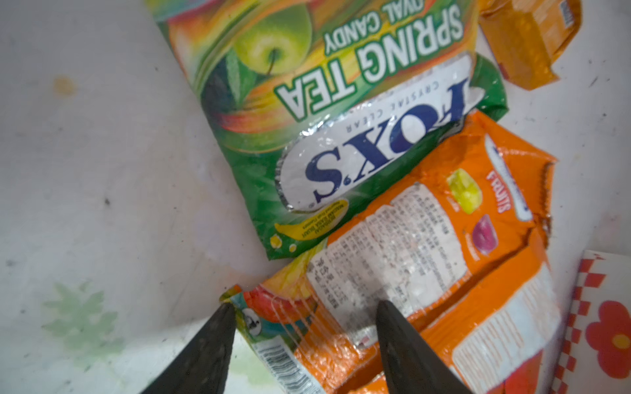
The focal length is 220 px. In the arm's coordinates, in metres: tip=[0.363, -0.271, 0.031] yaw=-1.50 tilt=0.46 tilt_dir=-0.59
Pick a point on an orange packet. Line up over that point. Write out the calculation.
Orange packet: at (454, 218)
Where the gripper would land: (305, 317)
Offset right in the image ≈ 0.057 m
Offset up in the image ≈ 0.040 m
Image right, in the arm's axes = (cos(yaw), sin(yaw)) = (cos(-1.50), sin(-1.50)) = (0.071, -0.997)
Image up, in the arm's axes = (-sin(yaw), cos(yaw)) = (0.997, 0.071)
Move = offset right × image right + offset up × image up = 0.057 × (0.071, -0.997) + 0.040 × (0.997, 0.071) = (0.044, -0.054) m
Goal = tip + move = (0.363, -0.271) + (0.044, -0.054) = (0.407, -0.325) m
Length of the move = √(0.044² + (-0.054)²) = 0.070 m
Lined up to begin with (within 0.02 m)? 0.070 ≥ 0.02, so no
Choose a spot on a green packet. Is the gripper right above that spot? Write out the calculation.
Green packet: at (334, 88)
Where the gripper would land: (305, 317)
Offset right in the image ≈ 0.006 m
Offset up in the image ≈ 0.084 m
Image right, in the arm's axes = (cos(yaw), sin(yaw)) = (cos(-1.50), sin(-1.50)) = (0.071, -0.997)
Image up, in the arm's axes = (-sin(yaw), cos(yaw)) = (0.997, 0.071)
Move = offset right × image right + offset up × image up = 0.006 × (0.071, -0.997) + 0.084 × (0.997, 0.071) = (0.084, 0.000) m
Goal = tip + move = (0.363, -0.271) + (0.084, 0.000) = (0.447, -0.271) m
Length of the move = √(0.084² + 0.000²) = 0.084 m
Lined up (within 0.02 m)? 0.084 ≥ 0.02, so no
